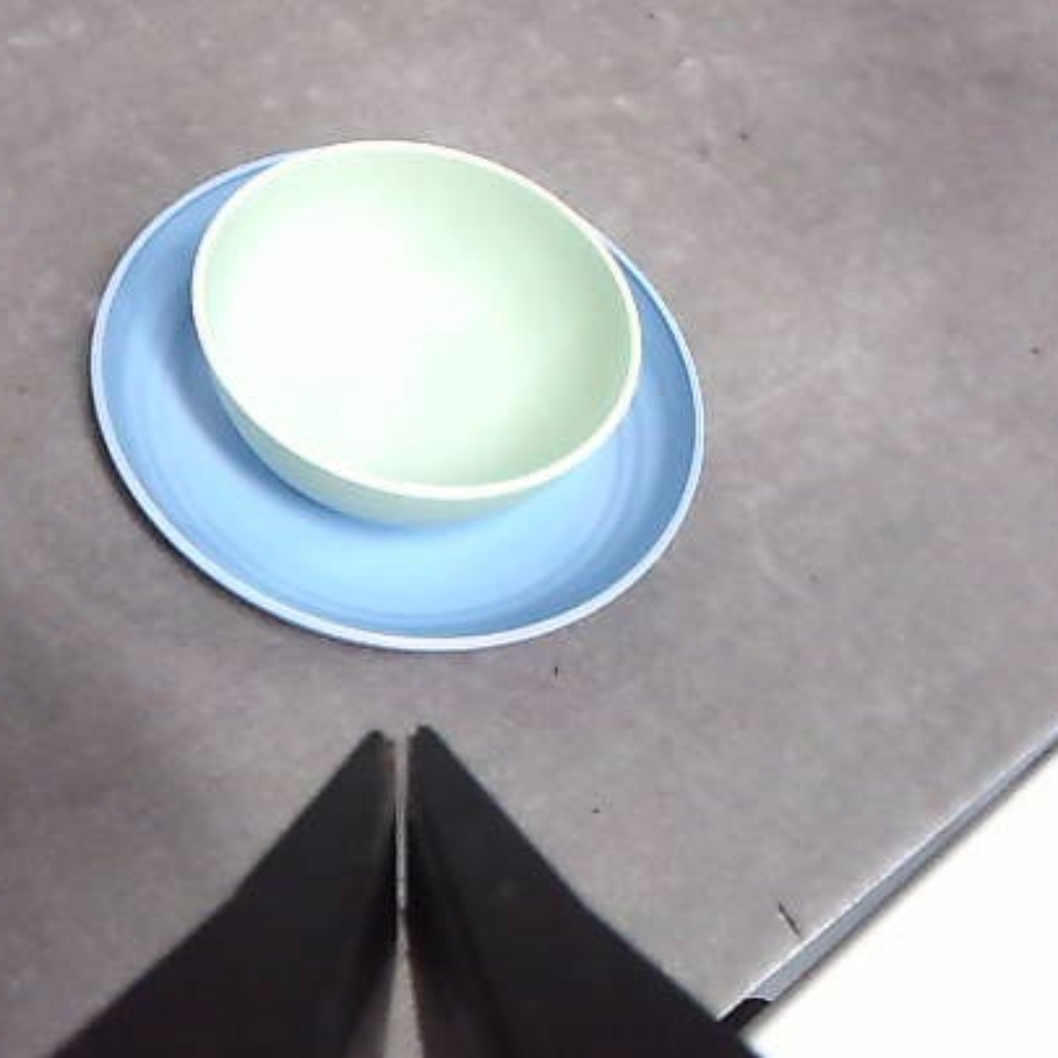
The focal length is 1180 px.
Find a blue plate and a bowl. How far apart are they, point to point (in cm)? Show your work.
Blue plate: at (491, 582), depth ≈ 37.1 cm
Bowl: at (415, 321), depth ≈ 42.4 cm
Gap across the image ≈ 9.2 cm
Depth gap = 42.4 − 37.1 = 5.3 cm
Total distance = √(gap across the image² + depth gap²) = √(9.2² + 5.3²) = 10.6 cm
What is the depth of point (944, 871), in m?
0.35
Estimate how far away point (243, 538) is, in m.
0.36
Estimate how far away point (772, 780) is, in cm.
35.7
